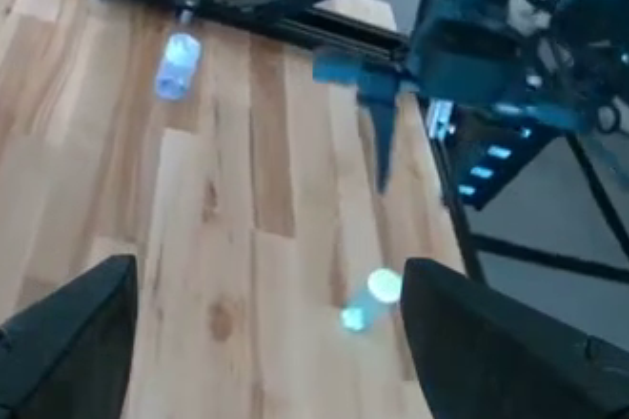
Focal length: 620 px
<question>How far are the tips of the gripper jaws from the small white bottle seen at (376,299)?
[A] 250 mm
[B] 393 mm
[C] 159 mm
[D] 101 mm</question>
<answer>[B]</answer>
